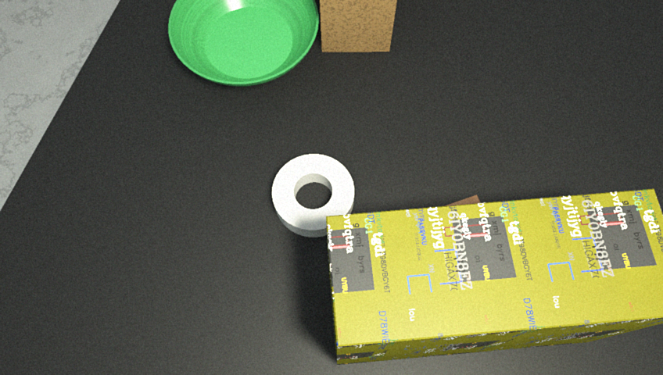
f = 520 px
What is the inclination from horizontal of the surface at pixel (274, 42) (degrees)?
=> 0 deg
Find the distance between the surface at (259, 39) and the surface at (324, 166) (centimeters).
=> 15 centimeters
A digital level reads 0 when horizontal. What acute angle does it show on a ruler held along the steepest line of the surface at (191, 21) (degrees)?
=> 47 deg
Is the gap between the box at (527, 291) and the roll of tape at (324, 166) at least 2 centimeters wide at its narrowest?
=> yes
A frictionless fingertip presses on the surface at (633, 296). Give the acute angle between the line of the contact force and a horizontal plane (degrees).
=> 90 deg
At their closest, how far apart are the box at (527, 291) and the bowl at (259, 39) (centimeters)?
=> 17 centimeters
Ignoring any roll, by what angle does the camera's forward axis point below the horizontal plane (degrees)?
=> 67 deg
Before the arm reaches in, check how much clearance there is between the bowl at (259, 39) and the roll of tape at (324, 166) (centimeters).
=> 7 centimeters
